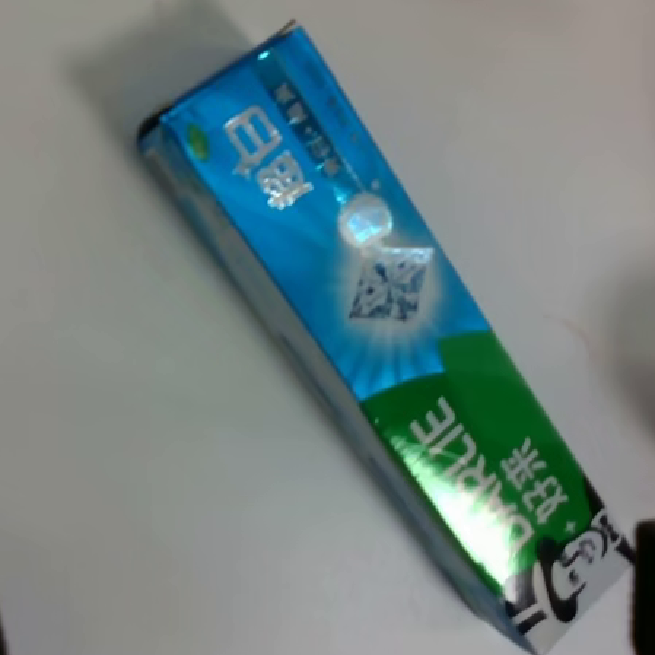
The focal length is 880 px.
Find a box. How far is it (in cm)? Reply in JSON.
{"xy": [269, 159], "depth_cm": 27.7}
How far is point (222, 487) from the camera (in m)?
0.326
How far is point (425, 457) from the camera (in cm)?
30.7
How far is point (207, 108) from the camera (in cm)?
27.0
